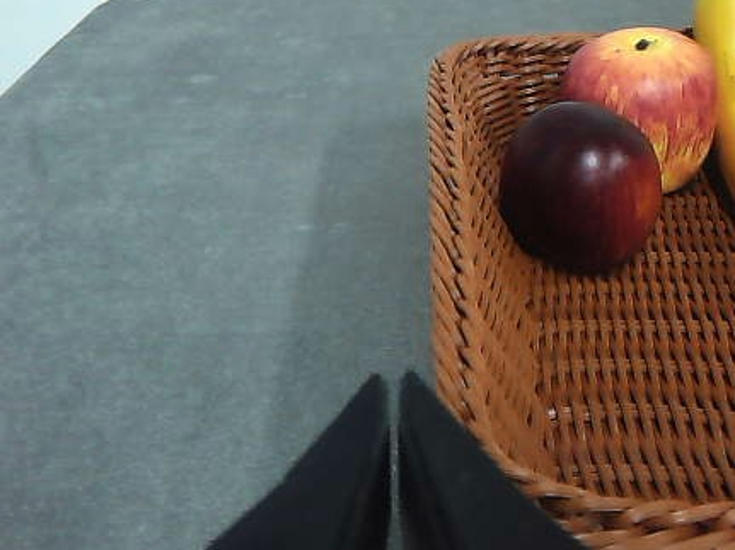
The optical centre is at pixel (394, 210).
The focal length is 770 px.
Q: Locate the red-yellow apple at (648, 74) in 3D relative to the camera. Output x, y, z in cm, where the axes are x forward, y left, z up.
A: (32.7, -10.7, 5.8)
